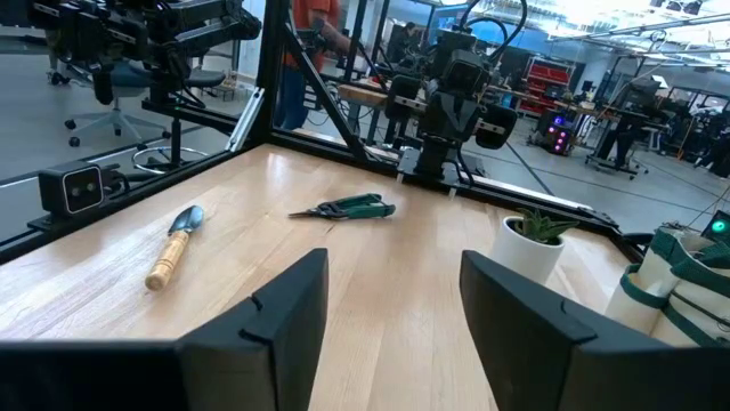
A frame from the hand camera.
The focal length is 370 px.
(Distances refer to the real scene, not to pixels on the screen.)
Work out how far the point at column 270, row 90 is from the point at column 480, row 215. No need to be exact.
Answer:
47 cm.
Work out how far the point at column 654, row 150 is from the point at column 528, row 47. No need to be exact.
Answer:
230 cm.
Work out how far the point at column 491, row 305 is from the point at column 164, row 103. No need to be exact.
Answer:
89 cm.
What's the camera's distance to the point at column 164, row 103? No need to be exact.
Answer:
80 cm.
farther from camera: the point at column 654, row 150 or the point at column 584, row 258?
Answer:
The point at column 654, row 150.
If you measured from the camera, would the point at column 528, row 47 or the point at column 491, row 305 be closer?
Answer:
The point at column 491, row 305.
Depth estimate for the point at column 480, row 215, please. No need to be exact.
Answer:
66 cm.
